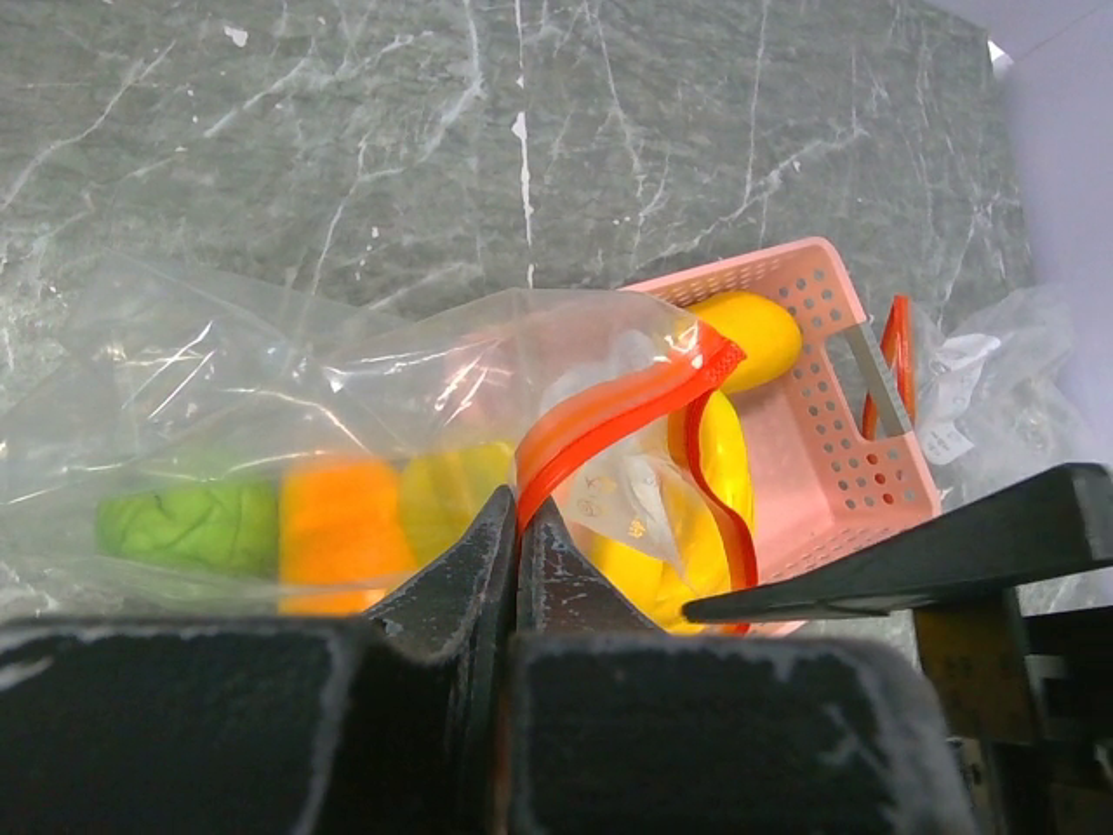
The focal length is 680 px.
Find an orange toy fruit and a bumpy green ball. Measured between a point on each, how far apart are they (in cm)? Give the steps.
Orange toy fruit: at (341, 531), depth ≈ 26.5 cm
Bumpy green ball: at (214, 526), depth ≈ 26.1 cm
Offset in the image plane ≈ 4.8 cm
Depth offset = 26.5 - 26.1 = 0.4 cm
Total distance = sqrt(offset in the image plane^2 + depth offset^2) = sqrt(4.8^2 + 0.4^2) = 4.8 cm
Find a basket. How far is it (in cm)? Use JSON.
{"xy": [837, 491], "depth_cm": 50.6}
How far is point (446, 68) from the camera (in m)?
0.446
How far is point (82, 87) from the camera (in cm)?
34.7
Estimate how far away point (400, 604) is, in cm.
8.8
